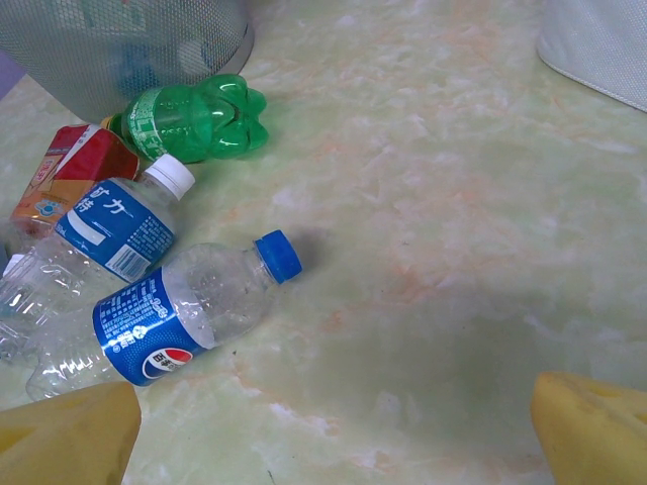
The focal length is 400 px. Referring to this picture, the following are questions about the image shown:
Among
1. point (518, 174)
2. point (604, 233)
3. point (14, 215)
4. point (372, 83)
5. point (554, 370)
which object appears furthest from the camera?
point (372, 83)

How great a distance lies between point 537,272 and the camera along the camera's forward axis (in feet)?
0.714

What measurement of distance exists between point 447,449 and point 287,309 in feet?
0.383

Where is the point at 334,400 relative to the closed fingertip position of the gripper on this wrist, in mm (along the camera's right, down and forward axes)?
(2, 49, 119)

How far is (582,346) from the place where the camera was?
193mm

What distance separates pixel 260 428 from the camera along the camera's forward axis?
0.215 meters

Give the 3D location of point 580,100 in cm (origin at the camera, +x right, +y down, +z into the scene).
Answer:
(17.5, -9.8, 26.8)

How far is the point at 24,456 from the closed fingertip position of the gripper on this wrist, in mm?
59

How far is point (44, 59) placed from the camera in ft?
1.048

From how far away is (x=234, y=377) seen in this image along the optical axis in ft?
0.767

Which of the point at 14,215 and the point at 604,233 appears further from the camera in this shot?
the point at 14,215

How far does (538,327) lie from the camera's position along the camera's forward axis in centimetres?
20.3

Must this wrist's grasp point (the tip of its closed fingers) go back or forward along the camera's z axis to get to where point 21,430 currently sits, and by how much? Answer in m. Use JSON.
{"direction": "back", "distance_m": 0.022}

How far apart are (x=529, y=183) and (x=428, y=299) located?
0.101 m

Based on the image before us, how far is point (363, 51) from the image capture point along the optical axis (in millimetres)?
362

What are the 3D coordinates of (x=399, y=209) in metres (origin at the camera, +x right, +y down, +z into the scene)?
(0.049, -0.022, 0.263)

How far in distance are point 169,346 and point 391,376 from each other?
0.119m

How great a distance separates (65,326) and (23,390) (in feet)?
0.355

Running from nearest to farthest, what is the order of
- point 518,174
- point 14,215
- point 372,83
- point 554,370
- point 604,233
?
1. point 554,370
2. point 604,233
3. point 518,174
4. point 14,215
5. point 372,83

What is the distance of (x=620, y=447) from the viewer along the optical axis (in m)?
0.066

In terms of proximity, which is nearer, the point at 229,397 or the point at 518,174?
the point at 229,397

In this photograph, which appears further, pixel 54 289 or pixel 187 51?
pixel 187 51

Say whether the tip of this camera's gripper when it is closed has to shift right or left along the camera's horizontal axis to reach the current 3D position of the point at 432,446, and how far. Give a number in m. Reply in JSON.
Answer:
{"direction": "right", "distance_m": 0.049}

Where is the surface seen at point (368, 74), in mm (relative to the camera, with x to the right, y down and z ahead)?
(37, -148, 343)

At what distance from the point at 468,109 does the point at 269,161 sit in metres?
0.158

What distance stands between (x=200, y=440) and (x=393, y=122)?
0.830 feet

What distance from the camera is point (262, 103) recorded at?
0.306 m
